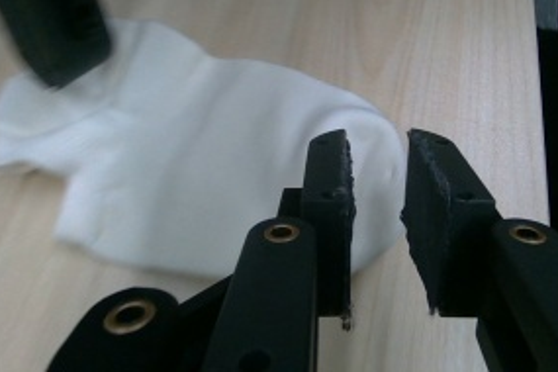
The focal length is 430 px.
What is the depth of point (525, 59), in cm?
17.9
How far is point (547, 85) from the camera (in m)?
0.290
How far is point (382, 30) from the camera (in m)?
0.184
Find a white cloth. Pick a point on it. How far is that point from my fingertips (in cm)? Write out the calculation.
Where the fingertips would meet: pixel (377, 165), depth ≈ 11.4 cm
White cloth: pixel (175, 134), depth ≈ 16.3 cm
Forward = object depth − fingertip depth = 16.3 − 11.4 = 4.9 cm
Right of the fingertips ≈ -7.3 cm
Down from the fingertips ≈ -0.9 cm
Straight-line distance = √(forward² + right² + down²) = √(4.9² + (-7.3)² + (-0.9)²) = 8.8 cm
